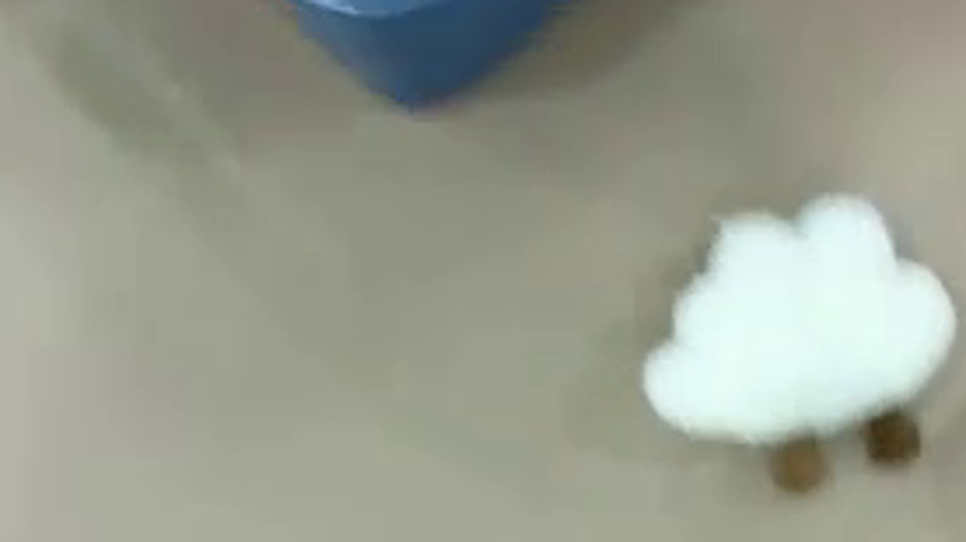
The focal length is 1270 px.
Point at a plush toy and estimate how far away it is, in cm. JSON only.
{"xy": [810, 333], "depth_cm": 41.1}
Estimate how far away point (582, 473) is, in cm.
43.9
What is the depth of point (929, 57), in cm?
47.7
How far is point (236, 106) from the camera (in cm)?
48.4
